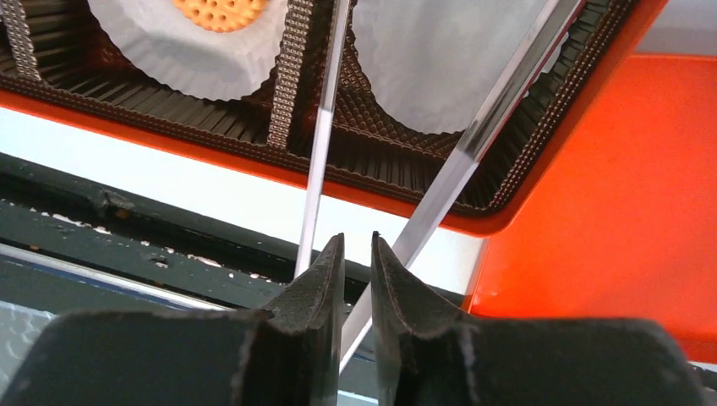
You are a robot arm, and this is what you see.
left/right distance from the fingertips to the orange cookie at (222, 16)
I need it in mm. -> left: 58
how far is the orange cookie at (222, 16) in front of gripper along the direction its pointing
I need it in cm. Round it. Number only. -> 8
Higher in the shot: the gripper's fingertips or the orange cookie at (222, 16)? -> the orange cookie at (222, 16)
